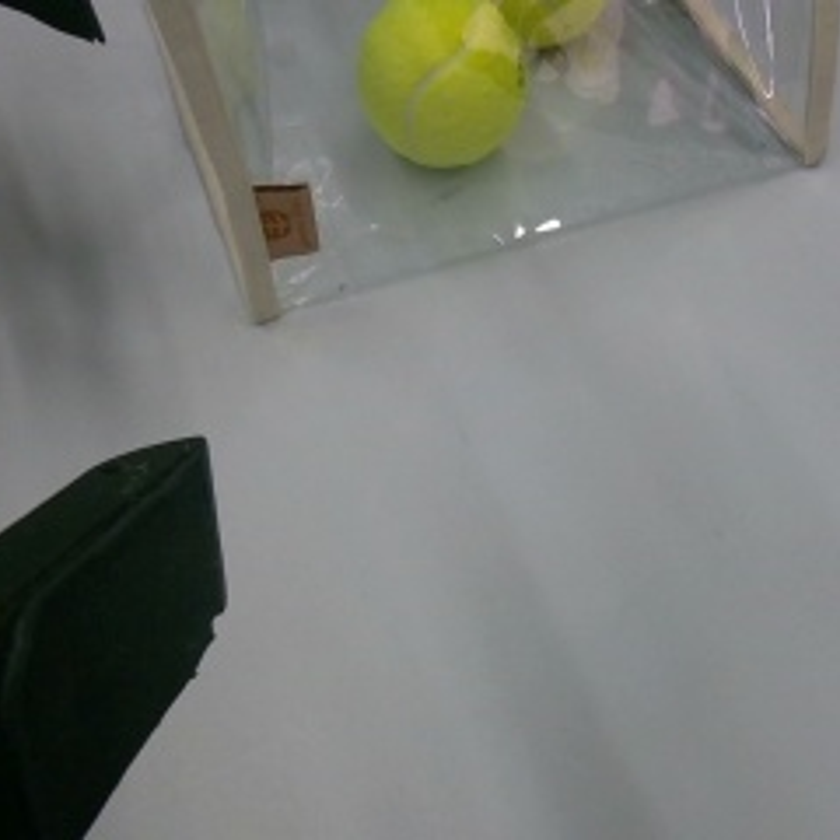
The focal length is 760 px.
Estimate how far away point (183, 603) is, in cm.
7.7
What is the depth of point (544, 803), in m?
0.212
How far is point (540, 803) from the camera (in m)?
0.212
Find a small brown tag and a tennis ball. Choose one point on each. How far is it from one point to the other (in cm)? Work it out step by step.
Small brown tag: at (285, 201), depth ≈ 24.2 cm
Tennis ball: at (446, 82), depth ≈ 28.1 cm
Gap in the image plane ≈ 7.3 cm
Depth gap = 28.1 − 24.2 = 3.9 cm
Total distance = √(gap in the image plane² + depth gap²) = √(7.3² + 3.9²) = 8.3 cm
